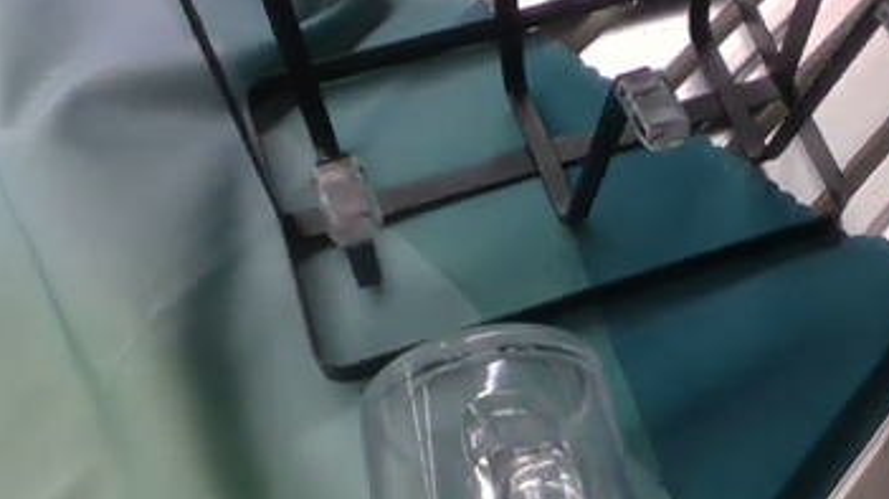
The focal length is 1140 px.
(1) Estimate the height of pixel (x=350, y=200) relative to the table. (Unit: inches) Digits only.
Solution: 6
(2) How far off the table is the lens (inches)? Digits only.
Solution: 15
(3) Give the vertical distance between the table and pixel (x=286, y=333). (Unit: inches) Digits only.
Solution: 0
